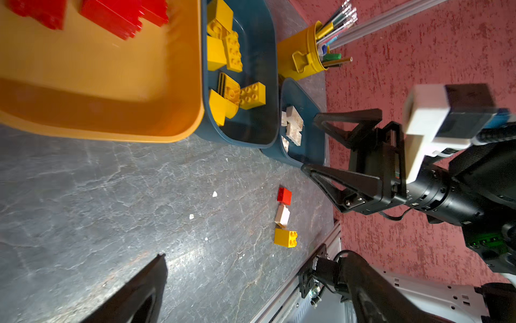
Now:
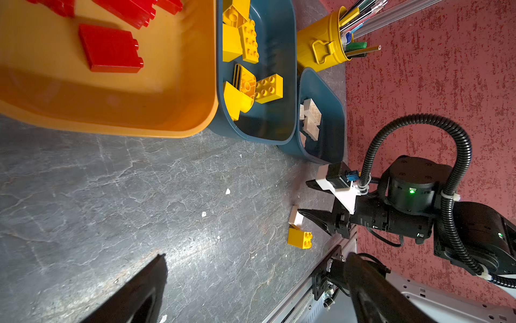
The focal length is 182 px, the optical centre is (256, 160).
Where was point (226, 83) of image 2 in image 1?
[212, 91]
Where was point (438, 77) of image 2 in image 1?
[406, 85]
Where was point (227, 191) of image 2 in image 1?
[214, 194]
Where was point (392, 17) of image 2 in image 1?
[364, 30]
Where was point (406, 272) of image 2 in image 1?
[386, 267]
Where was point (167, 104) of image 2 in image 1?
[154, 111]
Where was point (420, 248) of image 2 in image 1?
[398, 242]
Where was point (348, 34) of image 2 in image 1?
[324, 46]
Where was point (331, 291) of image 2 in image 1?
[318, 288]
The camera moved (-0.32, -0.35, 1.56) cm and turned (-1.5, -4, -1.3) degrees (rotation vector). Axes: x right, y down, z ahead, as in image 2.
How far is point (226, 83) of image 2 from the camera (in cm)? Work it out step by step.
In image 1: (212, 91)
Lens distortion: small, but non-square pixels can throw off triangulation
Depth by eye: about 24.0 cm
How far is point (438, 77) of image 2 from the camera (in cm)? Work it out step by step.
In image 1: (406, 85)
Lens distortion: small
Without the rotation = (406, 85) rotated by (1.5, 4, 1.3) degrees = (433, 78)
Shift in x = 433 - 438 = -5 px, too small to triangulate
Depth by eye: about 59.0 cm
